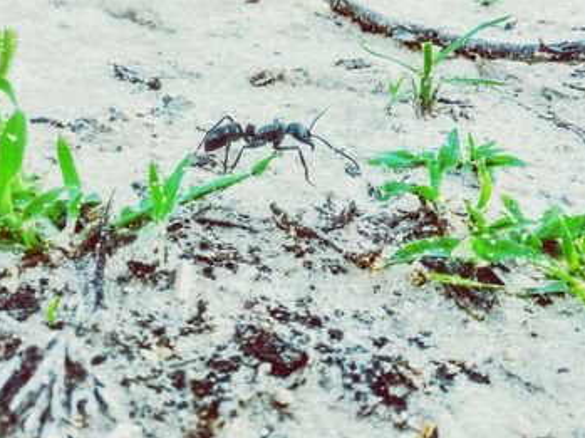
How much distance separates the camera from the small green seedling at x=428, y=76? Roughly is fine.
15 cm
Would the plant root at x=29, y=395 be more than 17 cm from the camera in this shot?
No
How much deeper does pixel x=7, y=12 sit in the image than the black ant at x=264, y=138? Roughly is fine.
4 cm
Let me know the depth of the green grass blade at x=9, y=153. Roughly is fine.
10 cm
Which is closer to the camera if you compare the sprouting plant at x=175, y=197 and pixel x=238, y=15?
The sprouting plant at x=175, y=197
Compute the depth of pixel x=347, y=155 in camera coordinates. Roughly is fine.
13 cm
